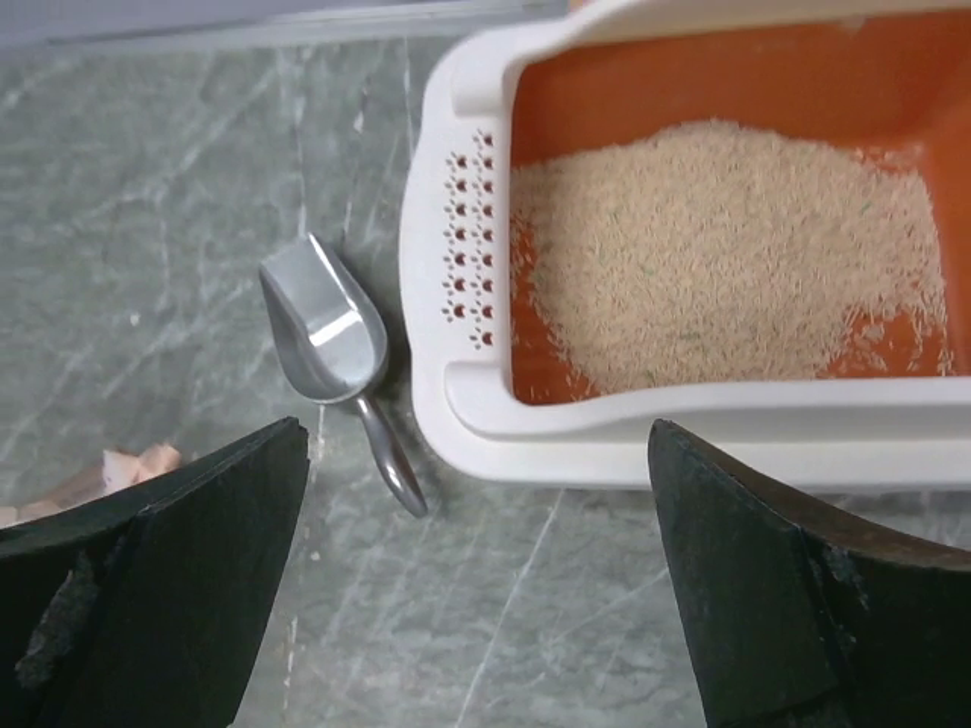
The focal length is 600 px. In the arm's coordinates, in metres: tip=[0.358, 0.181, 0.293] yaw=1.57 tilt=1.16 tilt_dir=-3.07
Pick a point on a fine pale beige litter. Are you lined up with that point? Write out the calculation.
Fine pale beige litter: at (729, 241)
Going straight down, the gripper lands at: (545, 486)
Error right in the image ≈ 0.124 m
Error up in the image ≈ 0.173 m
Image right, in the arm's axes = (cos(yaw), sin(yaw)) = (cos(1.57), sin(1.57)) = (0.001, 1.000)
Image up, in the arm's axes = (-sin(yaw), cos(yaw)) = (-1.000, 0.001)
Move = error right · image right + error up · image up = 0.124 · (0.001, 1.000) + 0.173 · (-1.000, 0.001) = (-0.173, 0.124) m
New position = tip + move = (0.358, 0.181) + (-0.173, 0.124) = (0.185, 0.305) m
Distance to move = √((-0.173)² + 0.124²) = 0.213 m
Lined up (within 0.02 m)? 0.213 ≥ 0.02, so no
